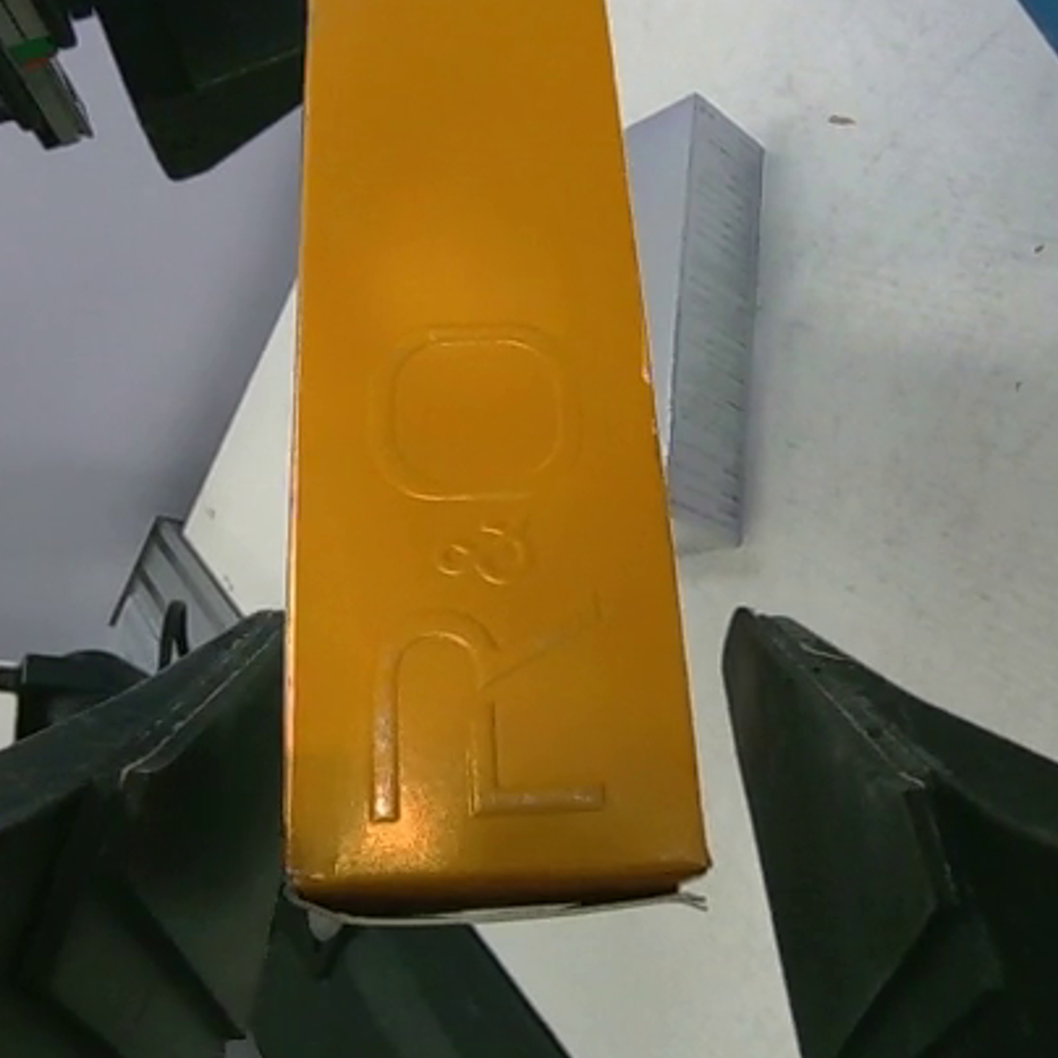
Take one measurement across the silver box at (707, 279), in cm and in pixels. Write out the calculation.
Physical size ≈ 16.9 cm
Edge pixels: (689, 98), (734, 544)
Size in the image = √((734 - 689)² + (544 - 98)²) = 448 px
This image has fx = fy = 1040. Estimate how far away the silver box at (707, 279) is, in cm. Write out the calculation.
Depth = focal length · physical size / size in the image = 1040 · 16.9 / 448 = 39.2 cm
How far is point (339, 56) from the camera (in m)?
0.132
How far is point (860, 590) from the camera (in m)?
0.330
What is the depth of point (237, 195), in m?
0.716
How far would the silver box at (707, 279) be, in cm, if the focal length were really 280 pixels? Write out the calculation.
Depth = focal length · physical size / size in the image = 280 · 16.9 / 448 = 10.6 cm
